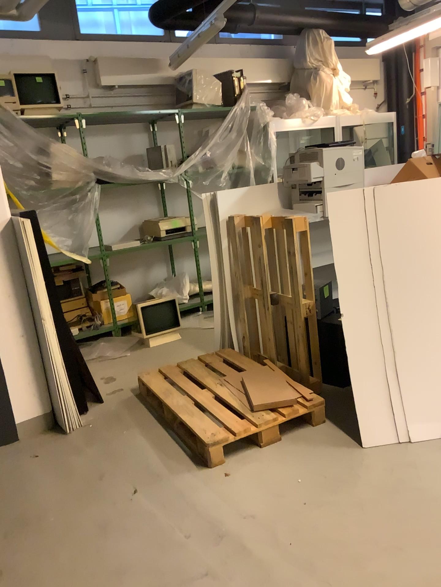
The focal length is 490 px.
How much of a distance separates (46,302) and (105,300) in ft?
6.03

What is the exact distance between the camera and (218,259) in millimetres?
3873

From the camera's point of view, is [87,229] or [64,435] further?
[87,229]

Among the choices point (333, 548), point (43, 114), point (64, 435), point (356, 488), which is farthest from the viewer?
point (43, 114)

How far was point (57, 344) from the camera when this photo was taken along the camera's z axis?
307 cm

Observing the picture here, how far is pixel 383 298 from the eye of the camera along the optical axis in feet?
8.87

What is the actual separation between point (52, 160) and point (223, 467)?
3.15 m

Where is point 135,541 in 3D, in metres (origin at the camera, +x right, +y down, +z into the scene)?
(-0.37, 1.12, 2.14)

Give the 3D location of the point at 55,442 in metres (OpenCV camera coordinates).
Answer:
(-1.04, 0.98, 3.08)

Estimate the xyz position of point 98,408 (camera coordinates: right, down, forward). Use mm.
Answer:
(-862, 867, 3484)

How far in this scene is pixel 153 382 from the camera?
3.42 meters

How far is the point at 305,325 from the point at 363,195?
0.97m

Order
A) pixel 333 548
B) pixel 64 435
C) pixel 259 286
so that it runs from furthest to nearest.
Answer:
pixel 259 286 > pixel 64 435 > pixel 333 548

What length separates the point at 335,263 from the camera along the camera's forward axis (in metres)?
2.68

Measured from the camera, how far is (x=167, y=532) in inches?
85.6

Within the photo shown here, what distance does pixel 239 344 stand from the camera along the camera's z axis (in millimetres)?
4027

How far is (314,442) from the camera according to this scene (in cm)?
270

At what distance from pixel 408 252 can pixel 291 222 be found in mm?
731

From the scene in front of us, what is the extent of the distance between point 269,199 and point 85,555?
273cm

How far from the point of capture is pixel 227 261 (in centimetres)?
384

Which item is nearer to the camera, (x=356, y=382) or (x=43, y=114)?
(x=356, y=382)

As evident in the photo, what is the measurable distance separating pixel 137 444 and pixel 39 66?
11.6 feet

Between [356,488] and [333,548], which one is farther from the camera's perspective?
[356,488]
